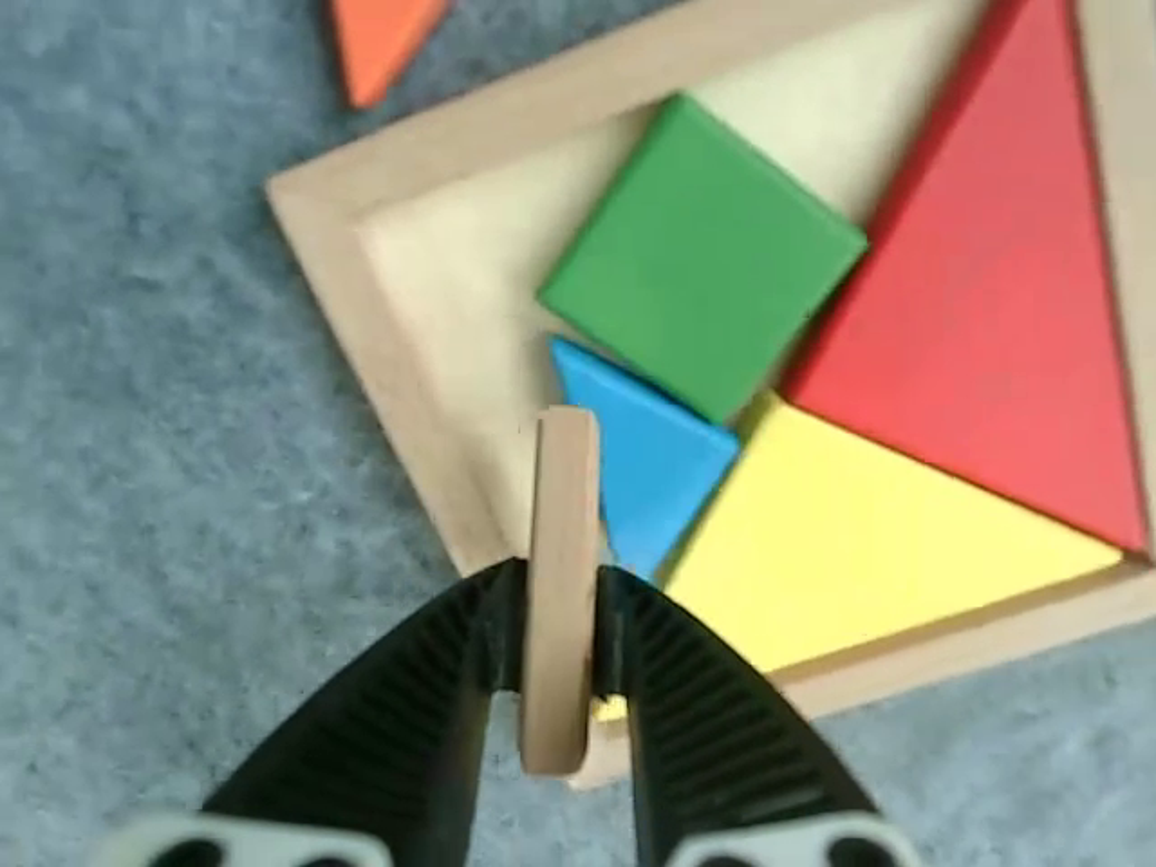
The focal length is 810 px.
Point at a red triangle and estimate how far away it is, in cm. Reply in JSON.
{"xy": [965, 351], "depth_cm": 12.4}
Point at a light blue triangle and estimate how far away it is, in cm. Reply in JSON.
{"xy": [669, 459], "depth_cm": 12.9}
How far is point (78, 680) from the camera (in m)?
0.153
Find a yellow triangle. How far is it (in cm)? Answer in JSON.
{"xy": [833, 542], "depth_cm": 13.5}
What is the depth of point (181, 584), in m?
0.146
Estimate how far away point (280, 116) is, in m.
0.118
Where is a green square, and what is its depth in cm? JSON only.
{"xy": [699, 266], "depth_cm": 11.8}
